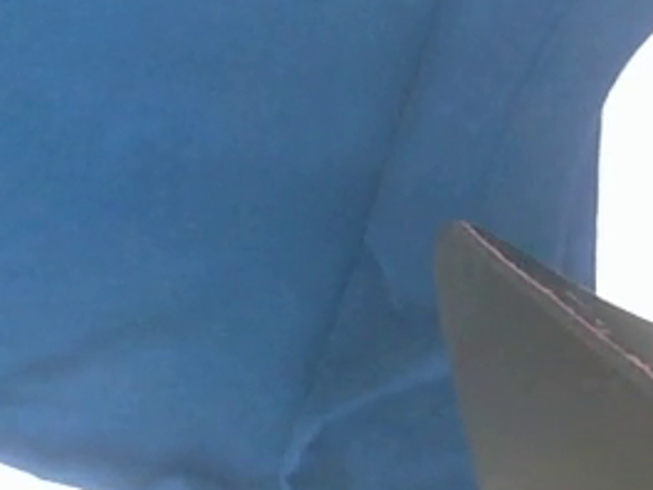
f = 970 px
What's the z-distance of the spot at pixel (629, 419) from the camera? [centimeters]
around 9.3 cm
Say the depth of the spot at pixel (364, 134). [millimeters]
around 332 mm
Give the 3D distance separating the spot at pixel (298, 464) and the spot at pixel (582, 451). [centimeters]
around 24.6 cm
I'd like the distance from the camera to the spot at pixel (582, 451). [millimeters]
around 104 mm
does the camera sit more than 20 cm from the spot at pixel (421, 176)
yes
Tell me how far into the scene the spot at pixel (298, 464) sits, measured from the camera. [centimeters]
around 34.1 cm
